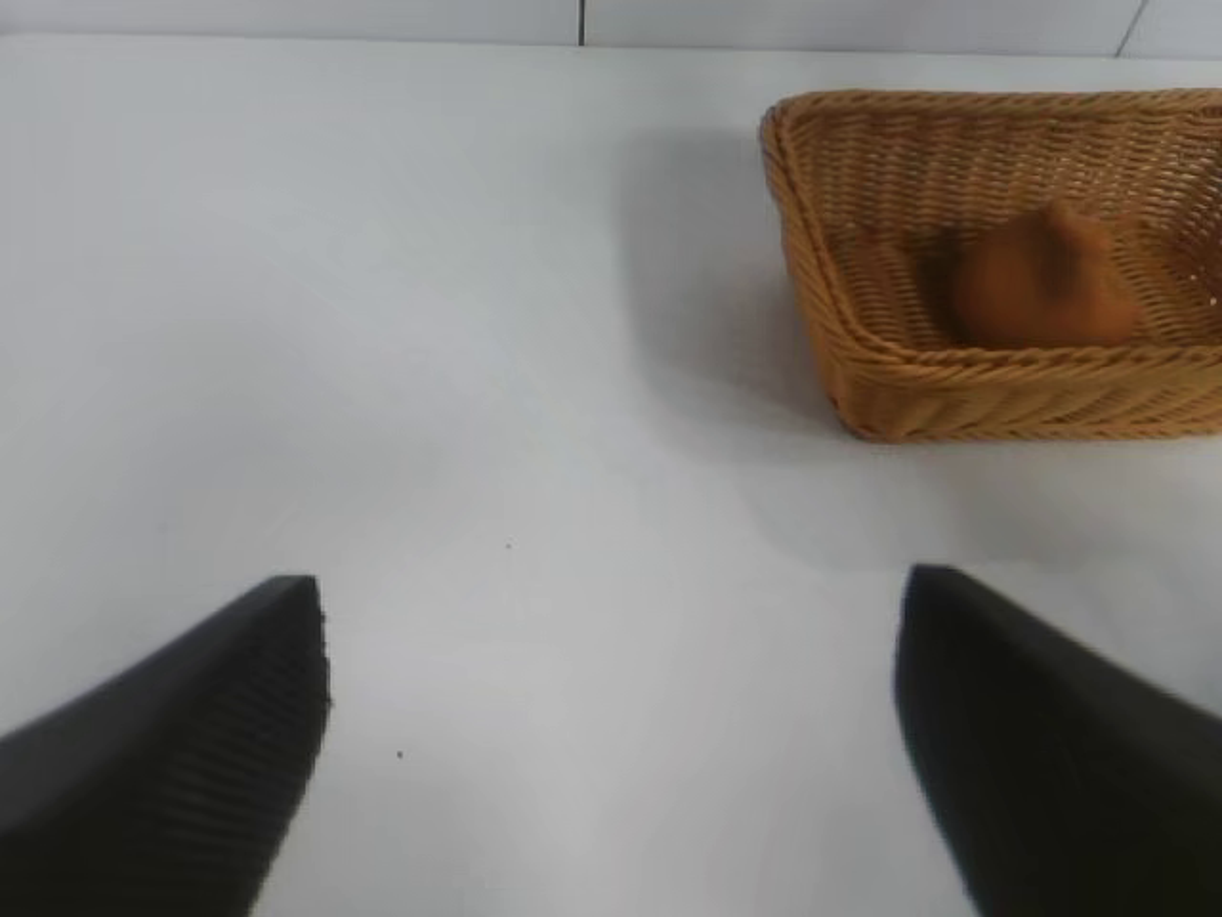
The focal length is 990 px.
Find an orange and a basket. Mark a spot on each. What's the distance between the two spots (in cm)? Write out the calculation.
Orange: at (1039, 276), depth ≈ 41.7 cm
Basket: at (1012, 398), depth ≈ 37.1 cm
Offset across the image ≈ 6.0 cm
Depth offset = 41.7 - 37.1 = 4.6 cm
Straight-line distance = √(offset across the image² + depth offset²) = √(6.0² + 4.6²) = 7.6 cm
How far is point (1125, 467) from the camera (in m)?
0.406
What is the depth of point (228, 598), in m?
0.334
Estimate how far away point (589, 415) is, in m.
0.407
